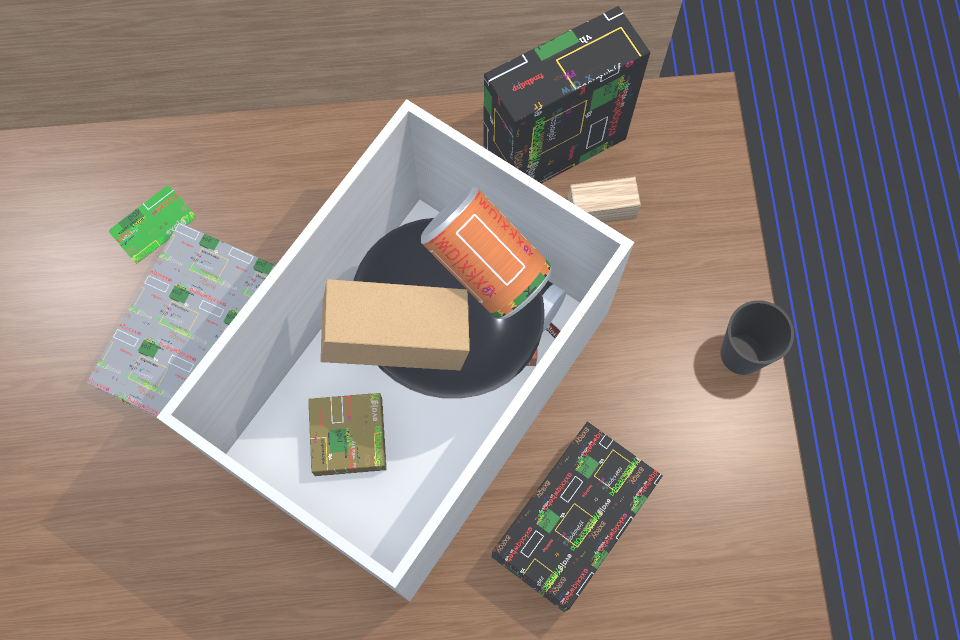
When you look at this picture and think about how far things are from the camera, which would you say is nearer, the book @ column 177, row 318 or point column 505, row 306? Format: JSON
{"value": "point column 505, row 306"}
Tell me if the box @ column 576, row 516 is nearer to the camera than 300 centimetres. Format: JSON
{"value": true}
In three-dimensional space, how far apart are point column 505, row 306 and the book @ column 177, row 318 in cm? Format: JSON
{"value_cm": 39.4}
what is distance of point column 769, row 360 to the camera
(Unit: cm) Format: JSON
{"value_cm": 115.6}
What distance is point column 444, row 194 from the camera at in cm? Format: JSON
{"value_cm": 123.2}
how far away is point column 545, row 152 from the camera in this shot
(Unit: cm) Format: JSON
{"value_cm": 122.6}
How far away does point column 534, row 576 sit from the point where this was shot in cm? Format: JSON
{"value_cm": 111.1}
